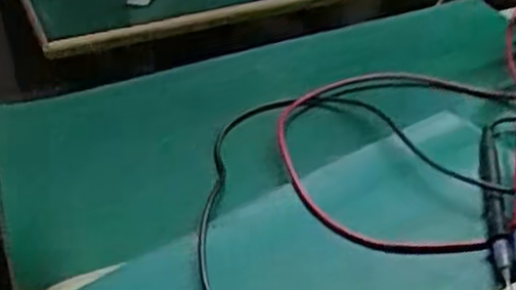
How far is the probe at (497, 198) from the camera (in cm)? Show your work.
Opposite edges: (486, 127), (503, 285)
Real span ≈ 8.9 cm
Apparent span = sqrt((503 - 486)^2 + (285 - 127)^2) = 159 px
Focal length ≈ 760 px
Distance from the camera = focal length * real span / apparent span = 760 * 8.9 / 159 = 42.5 cm
